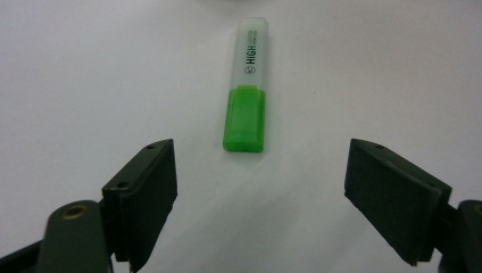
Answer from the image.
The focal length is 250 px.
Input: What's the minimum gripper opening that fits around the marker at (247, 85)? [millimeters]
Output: 24 millimeters
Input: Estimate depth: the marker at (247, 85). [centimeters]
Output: 17.0 centimeters
